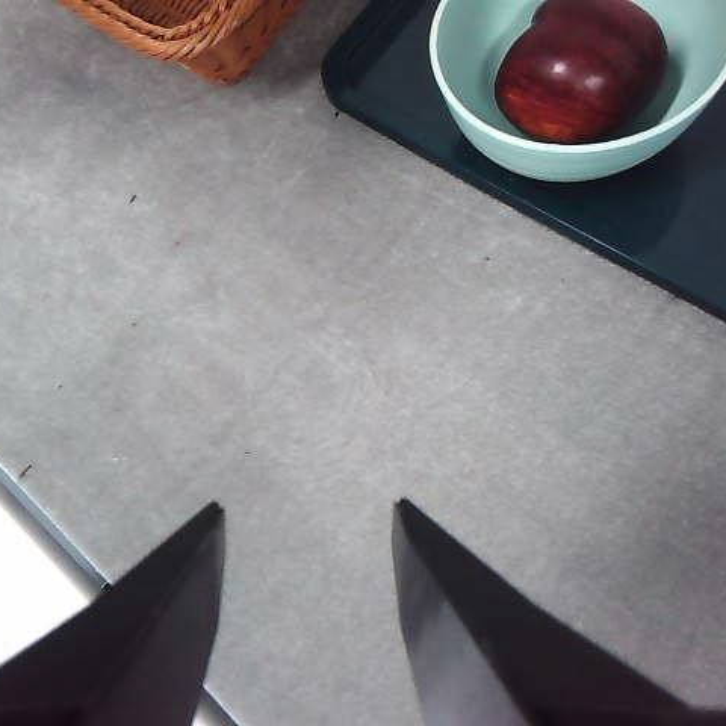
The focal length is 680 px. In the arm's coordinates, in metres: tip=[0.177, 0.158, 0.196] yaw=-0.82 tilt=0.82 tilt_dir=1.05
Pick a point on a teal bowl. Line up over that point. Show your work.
Teal bowl: at (472, 31)
Going straight down, the gripper lands at: (432, 596)
Offset right in the image ~ 0.040 m
Offset up in the image ~ 0.243 m
Image right, in the arm's axes = (cos(yaw), sin(yaw)) = (cos(-0.82), sin(-0.82)) = (0.682, -0.731)
Image up, in the arm's axes = (-sin(yaw), cos(yaw)) = (0.731, 0.682)
Move = offset right * image right + offset up * image up = 0.040 * (0.682, -0.731) + 0.243 * (0.731, 0.682) = (0.205, 0.136) m
New position = tip + move = (0.177, 0.158) + (0.205, 0.136) = (0.382, 0.294) m
Length of the move = sqrt(0.205**2 + 0.136**2) = 0.246 m
Lined up before moving (within 0.02 m)? 0.246 >= 0.02, so no
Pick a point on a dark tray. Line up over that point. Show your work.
Dark tray: at (688, 218)
Going straight down, the gripper lands at: (432, 596)
Offset right in the image ~ 0.121 m
Offset up in the image ~ 0.154 m
Image right, in the arm's axes = (cos(yaw), sin(yaw)) = (cos(-0.82), sin(-0.82)) = (0.682, -0.731)
Image up, in the arm's axes = (-sin(yaw), cos(yaw)) = (0.731, 0.682)
Move = offset right * image right + offset up * image up = 0.121 * (0.682, -0.731) + 0.154 * (0.731, 0.682) = (0.195, 0.017) m
New position = tip + move = (0.177, 0.158) + (0.195, 0.017) = (0.372, 0.175) m
Length of the move = sqrt(0.195**2 + 0.017**2) = 0.196 m
Lined up before moving (within 0.02 m)? 0.196 >= 0.02, so no
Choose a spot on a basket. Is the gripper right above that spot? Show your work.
Basket: at (218, 38)
Going straight down, the gripper lands at: (432, 596)
Offset right in the image ~ -0.077 m
Offset up in the image ~ 0.249 m
Image right, in the arm's axes = (cos(yaw), sin(yaw)) = (cos(-0.82), sin(-0.82)) = (0.682, -0.731)
Image up, in the arm's axes = (-sin(yaw), cos(yaw)) = (0.731, 0.682)
Move = offset right * image right + offset up * image up = -0.077 * (0.682, -0.731) + 0.249 * (0.731, 0.682) = (0.130, 0.226) m
New position = tip + move = (0.177, 0.158) + (0.130, 0.226) = (0.307, 0.384) m
Length of the move = sqrt(0.130**2 + 0.226**2) = 0.261 m
Lined up (within 0.02 m)? 0.261 >= 0.02, so no
